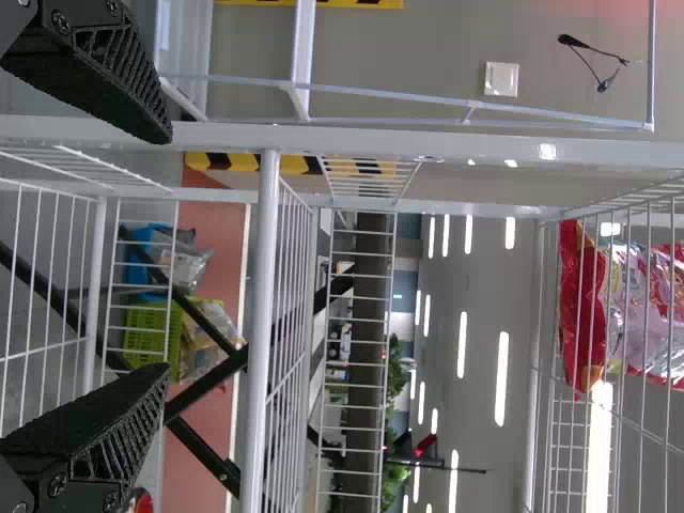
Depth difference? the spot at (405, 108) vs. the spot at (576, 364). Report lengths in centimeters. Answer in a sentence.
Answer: The spot at (405, 108) sits 106.3 cm further back.
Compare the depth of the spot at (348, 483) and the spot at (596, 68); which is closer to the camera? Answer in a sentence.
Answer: That's the spot at (348, 483).
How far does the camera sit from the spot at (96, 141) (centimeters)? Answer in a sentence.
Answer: Its depth is about 26.0 cm.
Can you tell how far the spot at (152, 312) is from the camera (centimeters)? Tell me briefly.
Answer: Close to 116.0 cm.
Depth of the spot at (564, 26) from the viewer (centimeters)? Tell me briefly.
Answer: Roughly 146.5 cm from the viewpoint.
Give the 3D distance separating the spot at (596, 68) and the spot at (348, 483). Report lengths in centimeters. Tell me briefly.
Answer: About 160.5 cm apart.
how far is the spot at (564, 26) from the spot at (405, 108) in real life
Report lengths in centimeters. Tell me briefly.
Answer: Roughly 64.1 cm.
